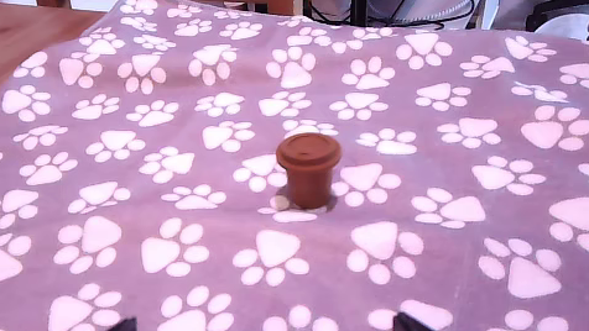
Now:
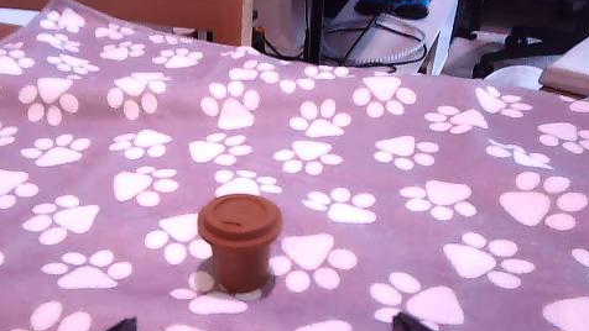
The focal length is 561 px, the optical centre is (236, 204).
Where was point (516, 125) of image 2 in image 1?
[541, 68]
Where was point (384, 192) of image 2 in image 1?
[423, 129]
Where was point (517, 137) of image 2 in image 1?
[541, 78]
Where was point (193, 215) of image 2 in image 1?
[269, 155]
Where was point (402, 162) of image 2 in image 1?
[439, 105]
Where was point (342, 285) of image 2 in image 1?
[389, 200]
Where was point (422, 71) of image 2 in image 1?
[471, 25]
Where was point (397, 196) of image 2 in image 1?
[435, 132]
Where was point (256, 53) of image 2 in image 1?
[309, 21]
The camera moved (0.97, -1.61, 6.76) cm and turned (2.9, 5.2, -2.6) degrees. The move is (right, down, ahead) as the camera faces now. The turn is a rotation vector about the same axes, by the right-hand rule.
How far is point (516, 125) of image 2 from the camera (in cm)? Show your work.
Match in image 1: (541, 68)
Lens distortion: small
With the camera's turn undone = (541, 68) rotated by (-2.9, -5.2, 2.6) degrees = (480, 115)
Parallax in x = 480 − 516 = -36 px
Pixels from centre = 480 − 236 = 244 px
Depth = (focal length × move right − pixels from centre × move ahead) / parallax = (561 × 0.97 − 244 × 6.76) / (-36) = (544.17 − 1649.44) / (-36) = -1105.27 / (-36) = 30.7 cm
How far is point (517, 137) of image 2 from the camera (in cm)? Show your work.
Match in image 1: (541, 78)
Lens distortion: small
With the camera's turn undone = (541, 78) rotated by (-2.9, -5.2, 2.6) degrees = (480, 124)
Parallax in x = 480 − 517 = -37 px
Pixels from centre = 480 − 236 = 244 px
Depth = (focal length × move right − pixels from centre × move ahead) / parallax = (561 × 0.97 − 244 × 6.76) / (-37) = (544.17 − 1649.44) / (-37) = -1105.27 / (-37) = 29.9 cm
